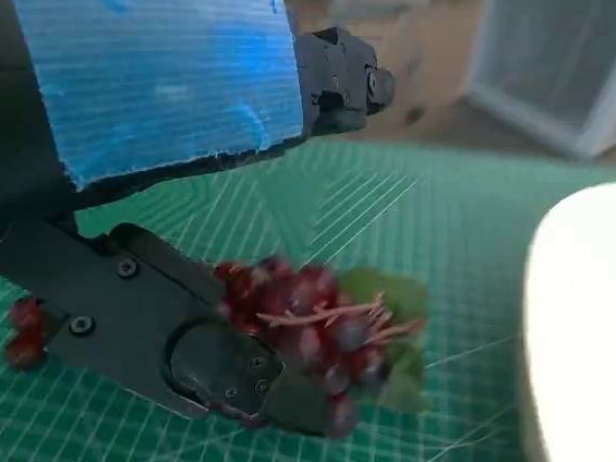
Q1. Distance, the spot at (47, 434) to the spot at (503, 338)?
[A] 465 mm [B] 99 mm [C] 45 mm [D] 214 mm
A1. D

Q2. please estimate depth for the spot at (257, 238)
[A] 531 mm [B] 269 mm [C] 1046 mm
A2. B

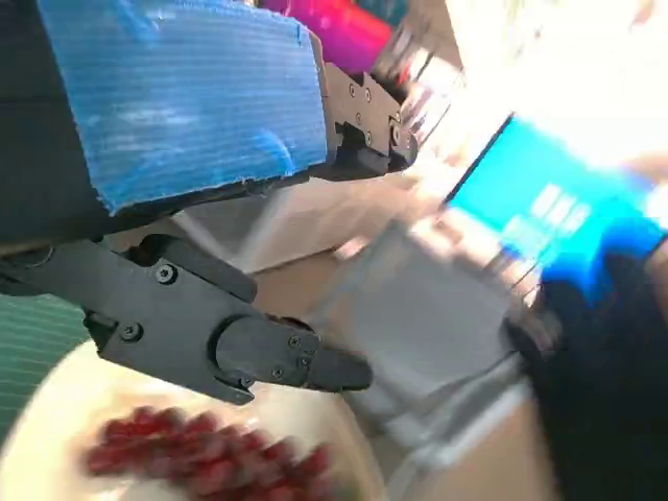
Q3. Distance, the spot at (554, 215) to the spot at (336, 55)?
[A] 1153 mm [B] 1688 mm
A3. A

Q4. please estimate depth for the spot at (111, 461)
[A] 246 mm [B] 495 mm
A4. A

